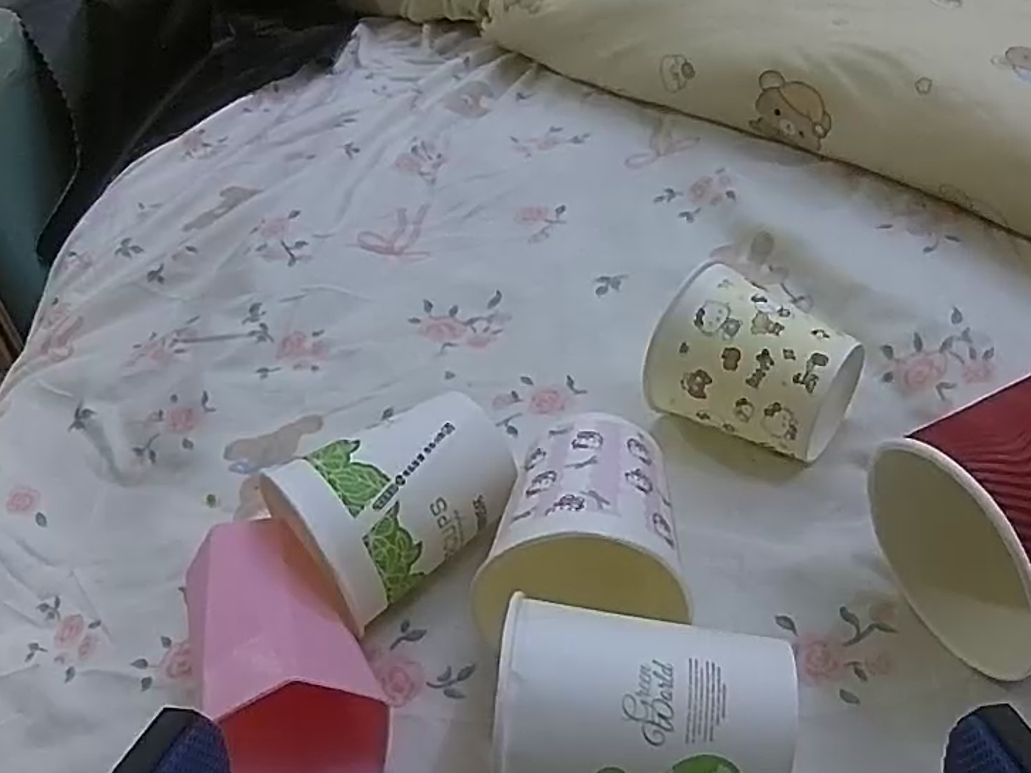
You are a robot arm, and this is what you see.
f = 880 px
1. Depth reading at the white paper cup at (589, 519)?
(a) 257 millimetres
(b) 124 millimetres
a
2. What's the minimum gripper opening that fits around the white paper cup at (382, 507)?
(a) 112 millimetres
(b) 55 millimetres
b
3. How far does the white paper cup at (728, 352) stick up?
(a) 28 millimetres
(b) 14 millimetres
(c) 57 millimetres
c
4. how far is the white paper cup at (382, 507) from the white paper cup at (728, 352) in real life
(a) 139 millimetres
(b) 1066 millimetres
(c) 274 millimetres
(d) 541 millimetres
a
